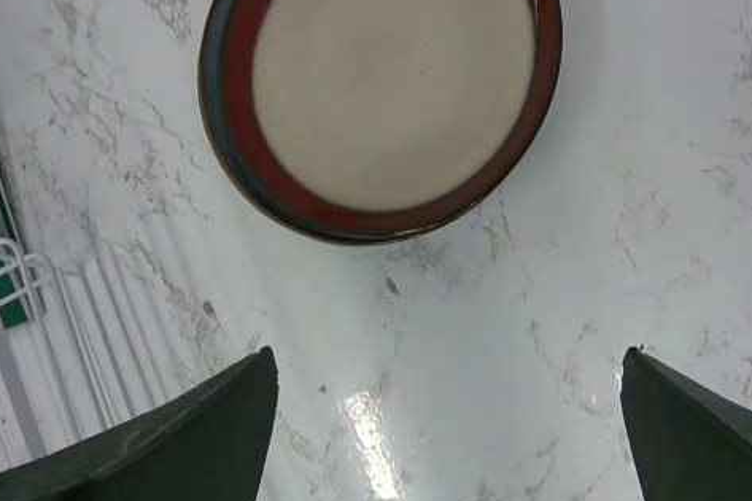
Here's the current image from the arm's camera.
1. Figure out the distance from the fingertips to the maroon-rimmed plate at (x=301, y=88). Answer in mm. Tell me briefly.
My estimate: 272 mm.
